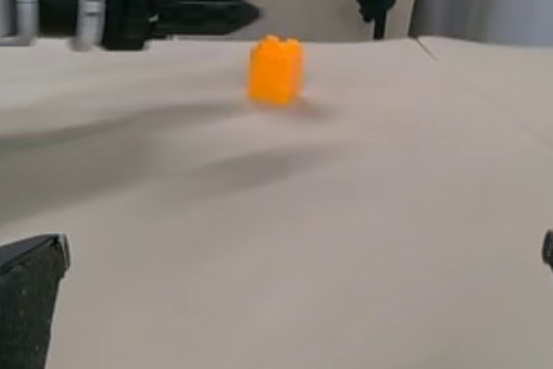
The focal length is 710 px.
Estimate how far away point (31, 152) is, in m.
0.42
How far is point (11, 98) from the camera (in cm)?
49.1
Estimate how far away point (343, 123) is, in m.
0.50
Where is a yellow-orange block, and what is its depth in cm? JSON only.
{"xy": [277, 59], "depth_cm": 52.4}
